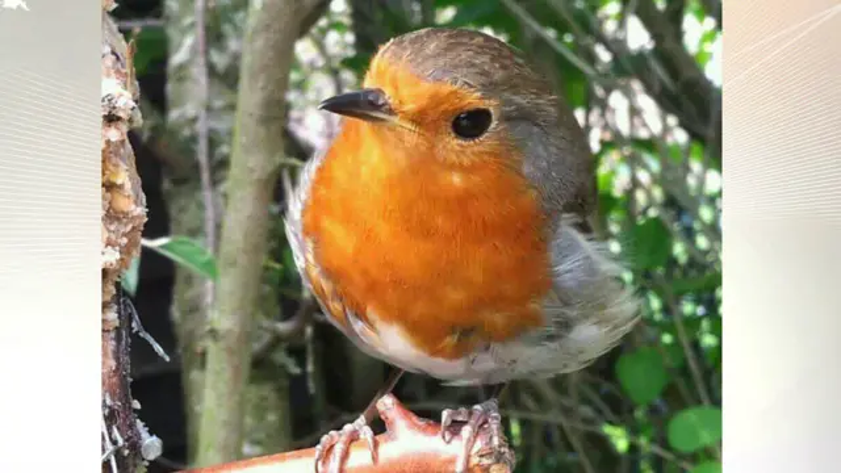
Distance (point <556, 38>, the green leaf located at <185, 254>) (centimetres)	12.2
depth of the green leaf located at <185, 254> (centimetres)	42.4
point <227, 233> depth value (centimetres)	42.6
